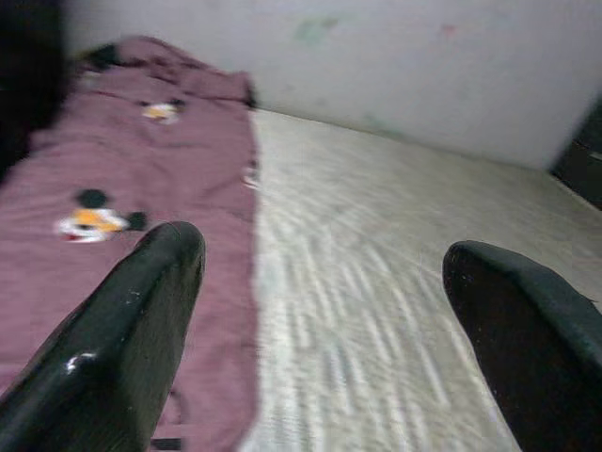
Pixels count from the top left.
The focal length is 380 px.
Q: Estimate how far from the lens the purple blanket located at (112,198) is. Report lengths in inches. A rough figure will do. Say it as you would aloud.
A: twenty-six inches
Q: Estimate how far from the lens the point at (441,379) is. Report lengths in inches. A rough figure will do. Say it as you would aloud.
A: twenty-two inches
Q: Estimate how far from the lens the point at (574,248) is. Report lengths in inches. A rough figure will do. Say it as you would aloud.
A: forty-two inches
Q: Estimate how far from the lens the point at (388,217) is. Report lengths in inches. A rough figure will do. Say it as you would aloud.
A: thirty-five inches
